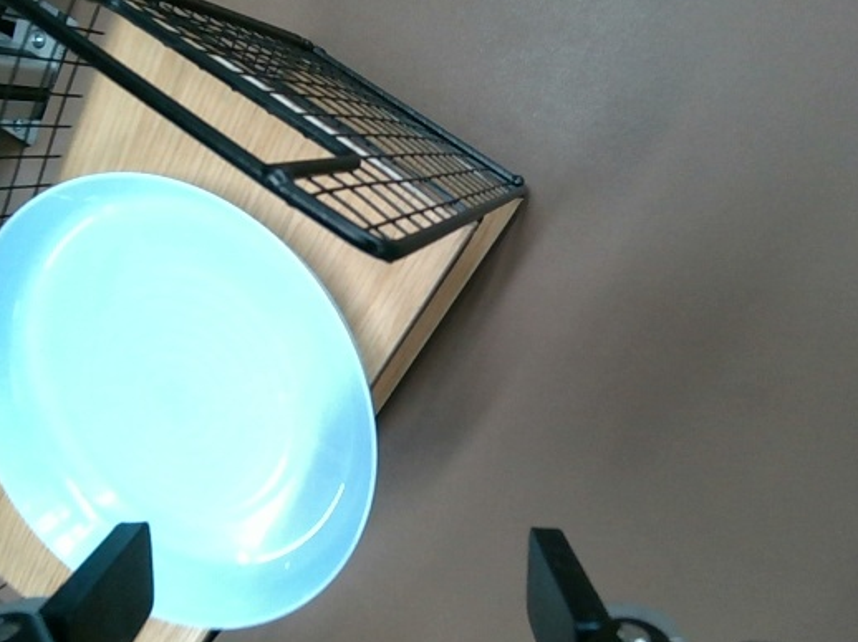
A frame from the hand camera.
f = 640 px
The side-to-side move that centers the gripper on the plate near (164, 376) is 8 centimeters left.
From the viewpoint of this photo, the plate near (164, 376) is 26 centimeters away.
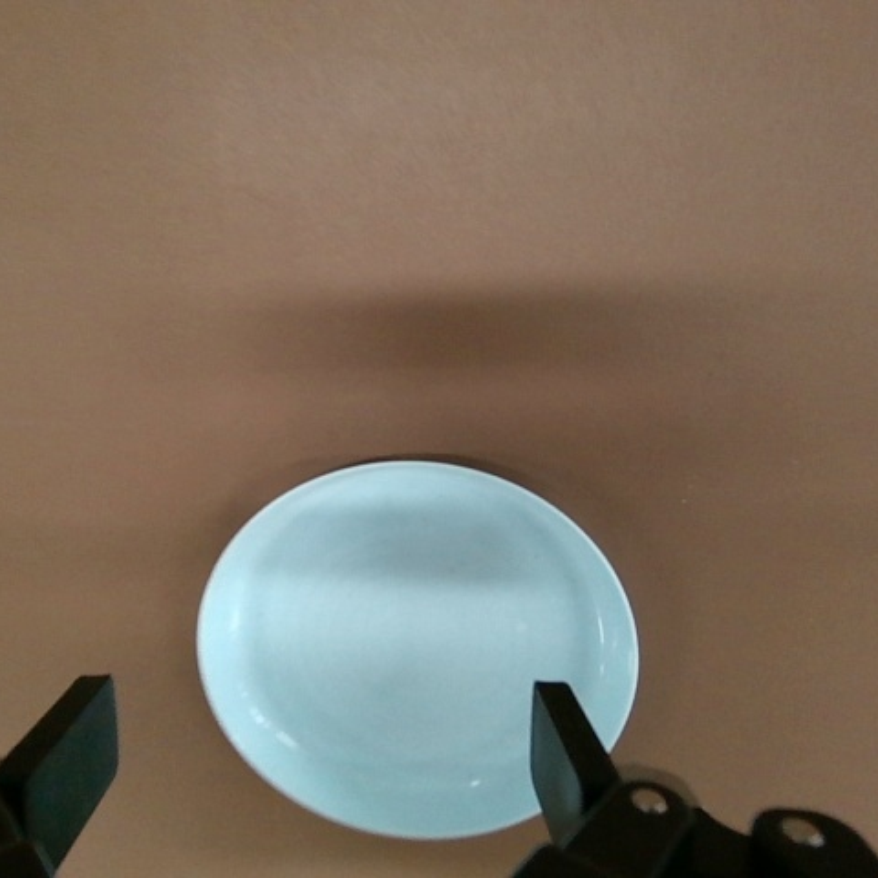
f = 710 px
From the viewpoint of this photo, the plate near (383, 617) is 31 centimeters away.
